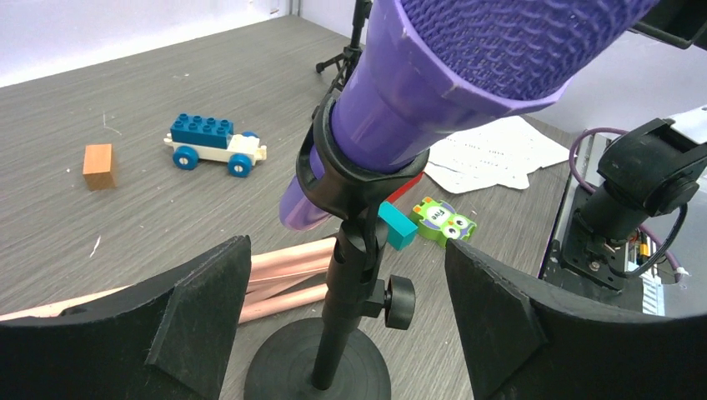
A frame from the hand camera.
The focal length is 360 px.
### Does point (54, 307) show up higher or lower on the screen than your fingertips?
Point (54, 307) is lower in the picture.

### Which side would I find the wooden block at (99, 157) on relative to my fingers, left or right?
Left!

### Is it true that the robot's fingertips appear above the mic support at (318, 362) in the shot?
Yes.

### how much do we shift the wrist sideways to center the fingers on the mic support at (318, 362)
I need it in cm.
Estimate: 2.1cm left.

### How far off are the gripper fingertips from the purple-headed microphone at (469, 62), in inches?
Around 3.6in to the purple-headed microphone at (469, 62).

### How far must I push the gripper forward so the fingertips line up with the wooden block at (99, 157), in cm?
Around 20.2cm to go.

